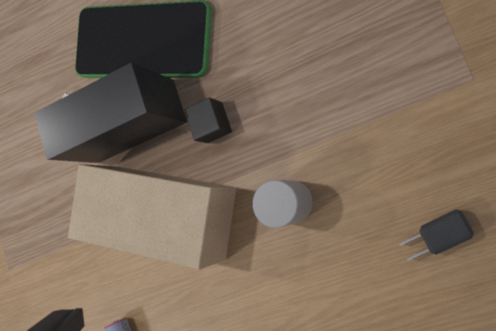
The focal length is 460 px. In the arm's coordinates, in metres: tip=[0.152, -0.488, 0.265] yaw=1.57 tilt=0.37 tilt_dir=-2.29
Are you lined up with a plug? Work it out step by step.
Plug: pixel (443, 233)
Where the gripper would land: (398, 223)
Error right in the image: about 0.035 m
Error up in the image: about -0.007 m
Image right, in the arm's axes = (cos(yaw), sin(yaw)) = (cos(1.57), sin(1.57)) = (0.001, 1.000)
Image up, in the arm's axes = (-sin(yaw), cos(yaw)) = (-1.000, 0.001)
Move = error right * image right + error up * image up = 0.035 * (0.001, 1.000) + (-0.007) * (-1.000, 0.001) = (0.007, 0.035) m
Target = tip + move = (0.152, -0.488) + (0.007, 0.035) = (0.159, -0.453) m
Distance to move = sqrt(0.007^2 + 0.035^2) = 0.036 m
Lined up (within 0.02 m)? 0.036 >= 0.02, so no
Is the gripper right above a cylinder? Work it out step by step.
Cylinder: pixel (282, 203)
Where the gripper would land: (398, 223)
Error right in the image: about -0.084 m
Error up in the image: about 0.018 m
Image right, in the arm's axes = (cos(yaw), sin(yaw)) = (cos(1.57), sin(1.57)) = (0.001, 1.000)
Image up, in the arm's axes = (-sin(yaw), cos(yaw)) = (-1.000, 0.001)
Move = error right * image right + error up * image up = -0.084 * (0.001, 1.000) + 0.018 * (-1.000, 0.001) = (-0.018, -0.084) m
Target = tip + move = (0.152, -0.488) + (-0.018, -0.084) = (0.134, -0.572) m
Distance to move = sqrt((-0.018)^2 + (-0.084)^2) = 0.086 m
Lined up (within 0.02 m)? 0.086 >= 0.02, so no
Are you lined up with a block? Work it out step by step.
Block: pixel (207, 121)
Where the gripper would land: (398, 223)
Error right in the image: about -0.157 m
Error up in the image: about 0.089 m
Image right, in the arm's axes = (cos(yaw), sin(yaw)) = (cos(1.57), sin(1.57)) = (0.001, 1.000)
Image up, in the arm's axes = (-sin(yaw), cos(yaw)) = (-1.000, 0.001)
Move = error right * image right + error up * image up = -0.157 * (0.001, 1.000) + 0.089 * (-1.000, 0.001) = (-0.089, -0.157) m
Target = tip + move = (0.152, -0.488) + (-0.089, -0.157) = (0.063, -0.645) m
Distance to move = sqrt((-0.089)^2 + (-0.157)^2) = 0.180 m
Lined up (within 0.02 m)? 0.180 >= 0.02, so no
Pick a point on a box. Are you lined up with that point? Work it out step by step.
Box: pixel (152, 214)
Where the gripper would land: (398, 223)
Error right in the image: about -0.196 m
Error up in the image: about 0.010 m
Image right, in the arm's axes = (cos(yaw), sin(yaw)) = (cos(1.57), sin(1.57)) = (0.001, 1.000)
Image up, in the arm's axes = (-sin(yaw), cos(yaw)) = (-1.000, 0.001)
Move = error right * image right + error up * image up = -0.196 * (0.001, 1.000) + 0.010 * (-1.000, 0.001) = (-0.010, -0.196) m
Target = tip + move = (0.152, -0.488) + (-0.010, -0.196) = (0.142, -0.684) m
Distance to move = sqrt((-0.010)^2 + (-0.196)^2) = 0.196 m
Lined up (within 0.02 m)? 0.196 >= 0.02, so no
